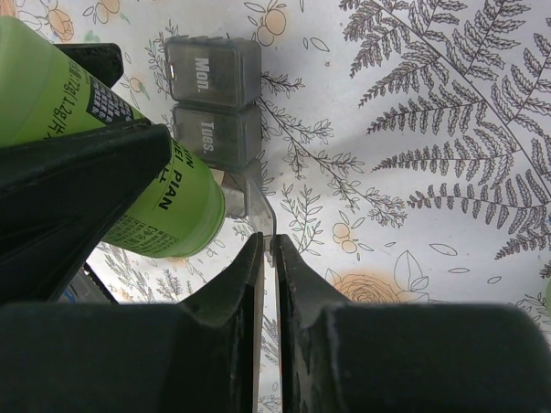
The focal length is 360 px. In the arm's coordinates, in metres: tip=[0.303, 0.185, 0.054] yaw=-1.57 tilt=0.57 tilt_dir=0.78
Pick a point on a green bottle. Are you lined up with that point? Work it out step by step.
Green bottle: pixel (36, 95)
Spot straight below the gripper: (306, 195)
Error right in the picture ≈ -0.040 m
Error up in the picture ≈ 0.068 m
Picture right, in the arm's axes = (cos(yaw), sin(yaw)) = (cos(-1.57), sin(-1.57)) = (0.001, -1.000)
Picture up, in the arm's axes = (-sin(yaw), cos(yaw)) = (1.000, 0.001)
Move = error right · picture right + error up · picture up = -0.040 · (0.001, -1.000) + 0.068 · (1.000, 0.001) = (0.068, 0.040) m
Goal = tip + move = (0.303, 0.185) + (0.068, 0.040) = (0.371, 0.225) m
Length of the move = √(0.068² + 0.040²) = 0.079 m
Lined up (within 0.02 m)? 0.079 ≥ 0.02, so no
